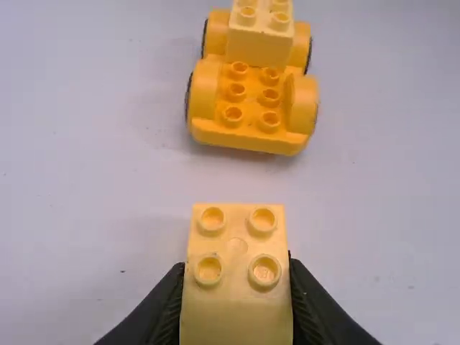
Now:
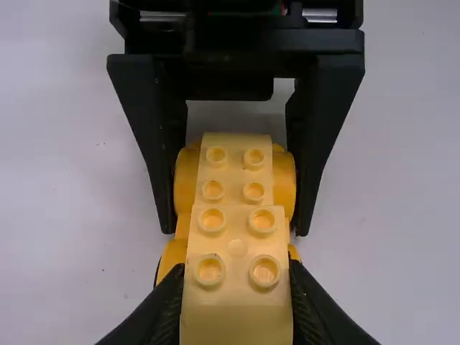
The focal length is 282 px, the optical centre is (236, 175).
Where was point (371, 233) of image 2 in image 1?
[377, 120]
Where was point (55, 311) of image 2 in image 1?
[94, 154]
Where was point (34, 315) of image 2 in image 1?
[74, 155]
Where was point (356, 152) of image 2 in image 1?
[359, 67]
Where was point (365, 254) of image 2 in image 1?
[373, 134]
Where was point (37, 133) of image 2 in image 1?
[67, 26]
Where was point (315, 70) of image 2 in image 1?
moved
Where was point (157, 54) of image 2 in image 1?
out of view
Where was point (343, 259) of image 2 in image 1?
[355, 136]
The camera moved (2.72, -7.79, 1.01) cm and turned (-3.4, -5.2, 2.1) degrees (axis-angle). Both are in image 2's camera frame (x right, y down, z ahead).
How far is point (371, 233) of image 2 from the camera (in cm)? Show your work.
In image 1: (377, 120)
Lens distortion: small
Corrected for the turn = (377, 120) rotated by (3.4, 5.2, -2.1) degrees = (410, 93)
Disparity in y = 93 - 233 = -140 px
Pixels from centre = 93 - 175 = -82 px
Depth = (focal length * move down - pixels from centre * move ahead) / disparity = (282 * (-7.79) - (-82) * 1.01) / (-140) = (-2196.78 - (-82.82)) / (-140) = -2113.96 / (-140) = 15.1 cm
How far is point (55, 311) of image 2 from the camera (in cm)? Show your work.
In image 1: (94, 154)
Lens distortion: small
Corrected for the turn = (94, 154) rotated by (3.4, 5.2, -2.1) degrees = (123, 143)
Disparity in y = 143 - 311 = -168 px
Pixels from centre = 143 - 175 = -32 px
Depth = (focal length * move down - pixels from centre * move ahead) / disparity = (282 * (-7.79) - (-32) * 1.01) / (-168) = (-2196.78 - (-32.32)) / (-168) = -2164.46 / (-168) = 12.9 cm
